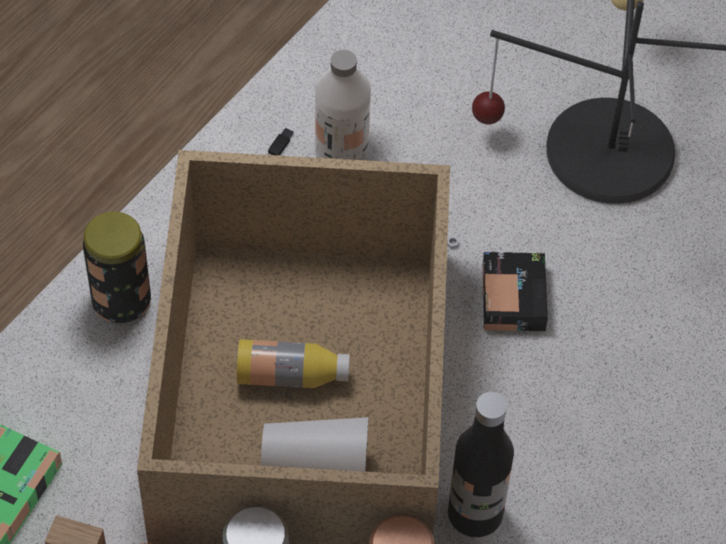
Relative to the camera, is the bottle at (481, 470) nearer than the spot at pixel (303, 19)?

Yep.

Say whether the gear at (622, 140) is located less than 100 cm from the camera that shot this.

Nope.

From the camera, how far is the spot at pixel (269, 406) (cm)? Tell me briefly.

Depth: 225 cm.

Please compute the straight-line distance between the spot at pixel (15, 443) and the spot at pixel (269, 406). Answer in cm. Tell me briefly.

28 cm or so.

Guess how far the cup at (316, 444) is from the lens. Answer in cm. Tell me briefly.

214 cm.

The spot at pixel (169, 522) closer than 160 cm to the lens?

Nope.

